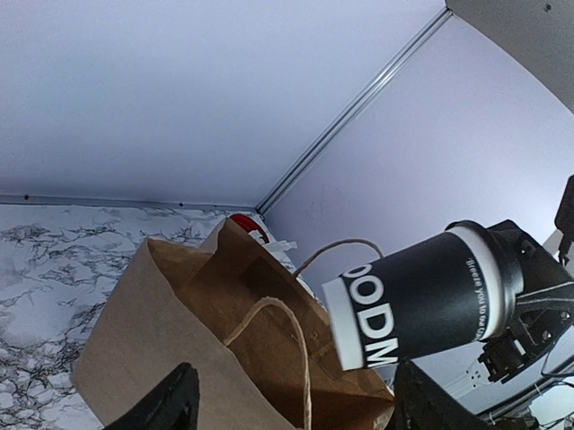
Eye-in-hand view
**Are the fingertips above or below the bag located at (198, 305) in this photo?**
Below

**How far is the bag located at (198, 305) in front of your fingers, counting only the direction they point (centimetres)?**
15.1 centimetres

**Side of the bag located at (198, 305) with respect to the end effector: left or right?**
Left

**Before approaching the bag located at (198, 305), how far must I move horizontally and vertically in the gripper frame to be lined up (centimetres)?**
Left 9.1 centimetres and down 9.9 centimetres

